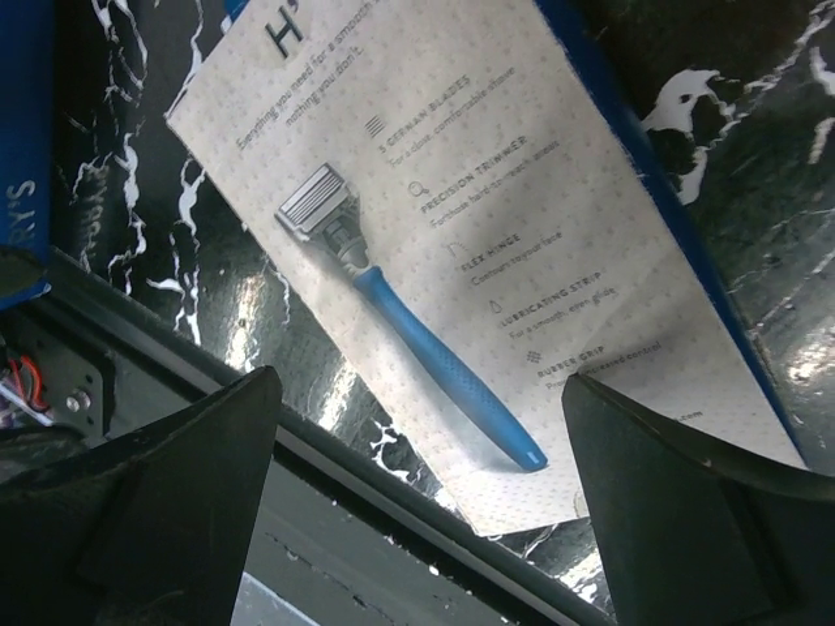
Operator: Please estimate how far the blue-card blister pack at [28, 175] lies ahead of the gripper tips along its pointing axis.
Robot: 4.8 inches
Operator: Does the blue-card blister pack at [28, 175] sit on the left-hand side of the gripper in this picture? Answer yes or no.
Robot: yes
